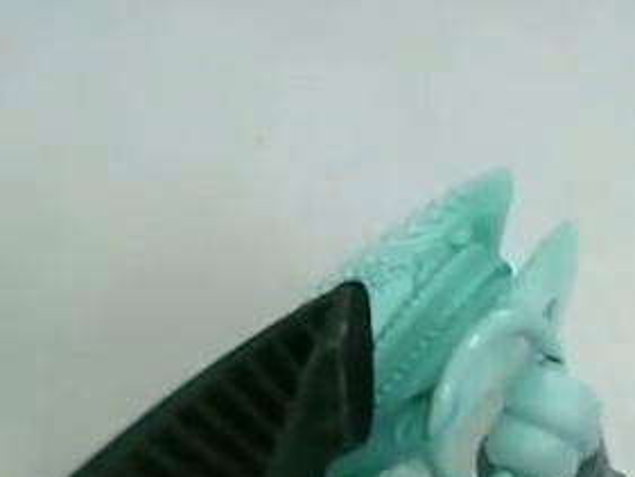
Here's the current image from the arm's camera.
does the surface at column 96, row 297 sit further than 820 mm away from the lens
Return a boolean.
False

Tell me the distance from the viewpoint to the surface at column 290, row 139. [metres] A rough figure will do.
0.34 m

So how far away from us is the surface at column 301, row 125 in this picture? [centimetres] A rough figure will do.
35 cm

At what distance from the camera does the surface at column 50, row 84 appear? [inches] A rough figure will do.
15 in

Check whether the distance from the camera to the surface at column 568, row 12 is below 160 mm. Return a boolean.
False

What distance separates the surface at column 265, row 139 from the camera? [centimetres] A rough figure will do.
35 cm

